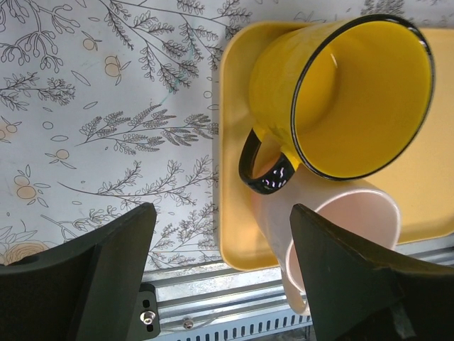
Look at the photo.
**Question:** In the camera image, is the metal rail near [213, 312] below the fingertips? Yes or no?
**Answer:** Yes.

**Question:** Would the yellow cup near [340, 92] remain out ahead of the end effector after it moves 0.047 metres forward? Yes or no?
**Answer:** Yes.

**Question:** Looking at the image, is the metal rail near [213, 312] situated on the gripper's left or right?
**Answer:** Left.

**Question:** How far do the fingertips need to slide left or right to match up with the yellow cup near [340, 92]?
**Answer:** Right 0.09 metres.

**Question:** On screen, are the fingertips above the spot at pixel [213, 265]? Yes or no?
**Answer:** Yes.

